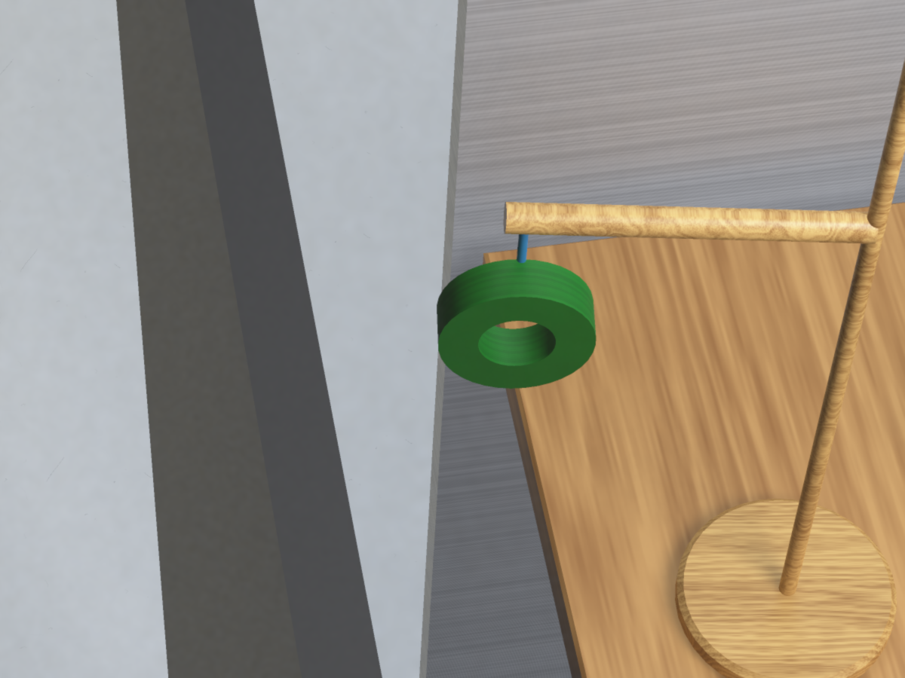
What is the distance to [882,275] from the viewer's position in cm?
160.5

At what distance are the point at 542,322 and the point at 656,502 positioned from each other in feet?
0.913

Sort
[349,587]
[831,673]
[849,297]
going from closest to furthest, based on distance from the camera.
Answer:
[349,587] < [849,297] < [831,673]

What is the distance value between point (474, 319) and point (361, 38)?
1509 millimetres

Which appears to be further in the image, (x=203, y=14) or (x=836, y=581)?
(x=836, y=581)

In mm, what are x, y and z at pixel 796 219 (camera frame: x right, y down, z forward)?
(137, -48, 1238)

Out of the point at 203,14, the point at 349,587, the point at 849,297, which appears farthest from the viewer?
the point at 849,297

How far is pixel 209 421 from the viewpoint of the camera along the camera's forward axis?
41.95 inches

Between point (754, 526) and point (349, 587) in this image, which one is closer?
point (349, 587)

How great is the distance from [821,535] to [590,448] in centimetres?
12.4

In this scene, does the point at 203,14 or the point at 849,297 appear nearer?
the point at 203,14

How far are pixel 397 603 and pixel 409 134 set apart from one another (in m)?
0.470

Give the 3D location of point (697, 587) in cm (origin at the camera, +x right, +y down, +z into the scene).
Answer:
(11.6, 11.8, 147.5)

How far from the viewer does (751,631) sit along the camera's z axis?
4.796ft

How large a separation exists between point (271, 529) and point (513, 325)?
76.2 cm

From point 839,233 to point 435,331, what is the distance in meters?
1.331

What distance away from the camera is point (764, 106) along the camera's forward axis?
1.596 meters

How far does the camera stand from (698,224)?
48.62 inches

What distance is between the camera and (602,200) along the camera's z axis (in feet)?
5.372

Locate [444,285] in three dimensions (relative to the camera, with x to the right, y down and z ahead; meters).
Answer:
(-0.004, -0.029, 1.697)

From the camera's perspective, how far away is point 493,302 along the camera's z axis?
49.19 inches

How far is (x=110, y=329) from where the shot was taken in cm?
254.9

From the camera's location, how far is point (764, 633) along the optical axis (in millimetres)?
1462
